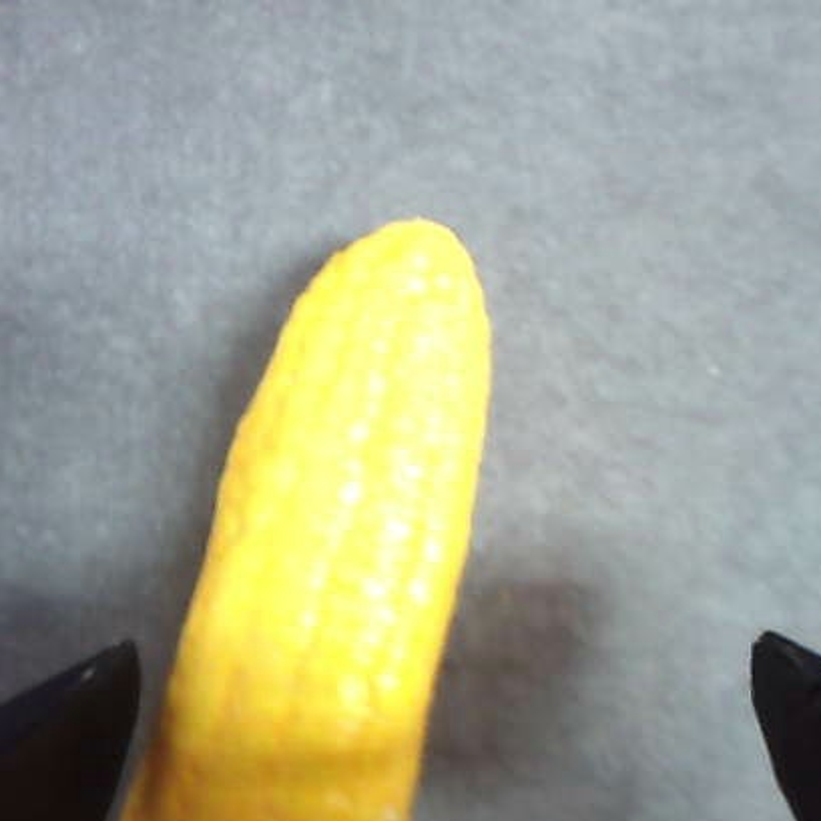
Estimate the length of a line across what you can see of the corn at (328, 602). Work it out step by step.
Real span ≈ 3.7 cm
Edge pixels: (199, 581), (449, 623)
Span in the image = √((449 - 199)² + (623 - 581)²) = 254 px
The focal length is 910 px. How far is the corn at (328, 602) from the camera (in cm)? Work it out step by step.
Distance from the camera = focal length × real span / span in the image = 910 × 3.7 / 254 = 13.3 cm
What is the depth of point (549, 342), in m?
0.170
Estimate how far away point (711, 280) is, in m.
0.172
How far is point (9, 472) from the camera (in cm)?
16.4
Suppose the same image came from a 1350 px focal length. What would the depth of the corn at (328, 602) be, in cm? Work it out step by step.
Distance from the camera = focal length × real span / span in the image = 1350 × 3.7 / 254 = 19.7 cm
